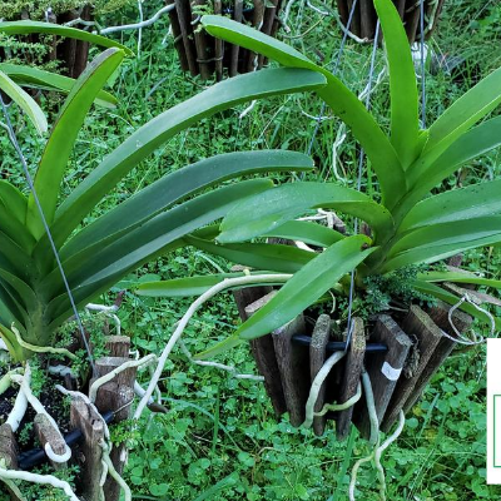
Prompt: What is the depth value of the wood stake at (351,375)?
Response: 846 millimeters.

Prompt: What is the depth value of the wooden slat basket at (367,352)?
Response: 853 millimeters.

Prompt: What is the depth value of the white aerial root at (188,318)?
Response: 849 millimeters.

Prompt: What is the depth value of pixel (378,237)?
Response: 877 millimeters.

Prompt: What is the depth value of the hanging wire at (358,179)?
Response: 861 millimeters.

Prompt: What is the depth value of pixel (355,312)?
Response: 878 millimeters.

